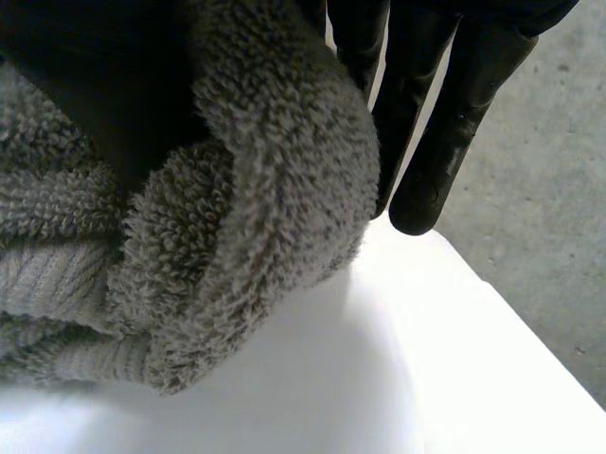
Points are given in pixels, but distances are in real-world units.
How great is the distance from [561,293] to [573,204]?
0.140m

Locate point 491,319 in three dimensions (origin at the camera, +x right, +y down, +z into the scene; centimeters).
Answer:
(14.3, 7.1, 27.6)

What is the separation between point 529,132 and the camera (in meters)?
0.481

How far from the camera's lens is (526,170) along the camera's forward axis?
0.497m

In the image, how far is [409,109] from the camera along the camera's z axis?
0.129 meters

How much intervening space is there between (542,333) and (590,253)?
143 mm

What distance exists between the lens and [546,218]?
20.38 inches

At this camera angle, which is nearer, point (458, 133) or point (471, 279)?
point (458, 133)

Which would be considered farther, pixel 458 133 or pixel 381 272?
pixel 381 272

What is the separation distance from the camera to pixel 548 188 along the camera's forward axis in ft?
1.652

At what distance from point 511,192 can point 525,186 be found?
0.77 inches

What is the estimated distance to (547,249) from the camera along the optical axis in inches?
20.97

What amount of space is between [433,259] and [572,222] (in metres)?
0.292

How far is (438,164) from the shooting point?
0.385ft

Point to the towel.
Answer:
(236, 188)

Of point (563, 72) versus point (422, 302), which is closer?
point (422, 302)

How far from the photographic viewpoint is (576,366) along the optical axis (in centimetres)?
59.5

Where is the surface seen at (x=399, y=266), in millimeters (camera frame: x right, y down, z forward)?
(83, 35, 312)
